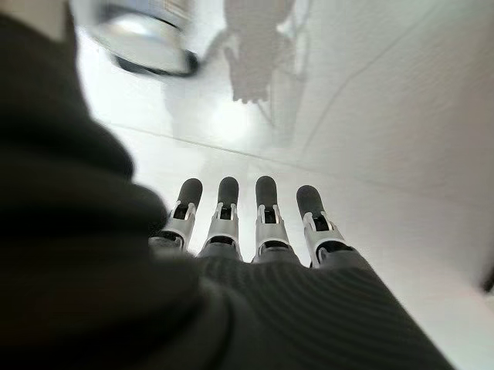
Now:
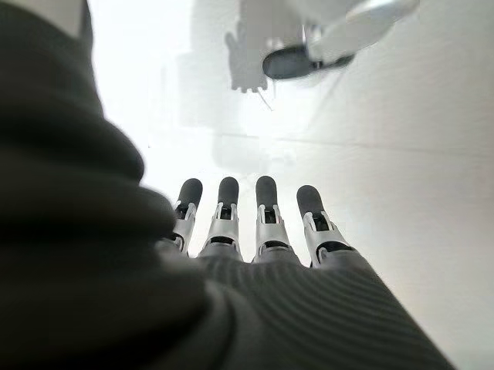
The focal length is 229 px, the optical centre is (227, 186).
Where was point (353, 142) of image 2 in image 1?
[236, 155]
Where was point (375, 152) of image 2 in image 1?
[255, 168]
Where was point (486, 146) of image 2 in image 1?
[354, 177]
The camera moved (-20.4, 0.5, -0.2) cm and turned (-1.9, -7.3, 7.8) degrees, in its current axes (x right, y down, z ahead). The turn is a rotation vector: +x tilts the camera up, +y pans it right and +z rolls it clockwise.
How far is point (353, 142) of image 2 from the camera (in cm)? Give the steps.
Match in image 1: (236, 155)
Lens distortion: small
With the camera's turn undone = (236, 155) rotated by (1.9, 7.3, -7.8) degrees = (261, 144)
Parallax in x = 261 - 353 = -92 px
Pixels from centre = 261 - 227 = 34 px
Depth = (focal length * move right - pixels from centre * move ahead) / parallax = (229 * (-20.4) - 34 * (-0.2)) / (-92) = (-4671.6 - (-6.8)) / (-92) = -4664.8 / (-92) = 50.7 cm
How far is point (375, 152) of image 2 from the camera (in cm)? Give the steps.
Match in image 1: (255, 168)
Lens distortion: small
With the camera's turn undone = (255, 168) rotated by (1.9, 7.3, -7.8) degrees = (282, 154)
Parallax in x = 282 - 375 = -93 px
Pixels from centre = 282 - 227 = 55 px
Depth = (focal length * move right - pixels from centre * move ahead) / parallax = (229 * (-20.4) - 55 * (-0.2)) / (-93) = (-4671.6 - (-11)) / (-93) = -4660.6 / (-93) = 50.1 cm
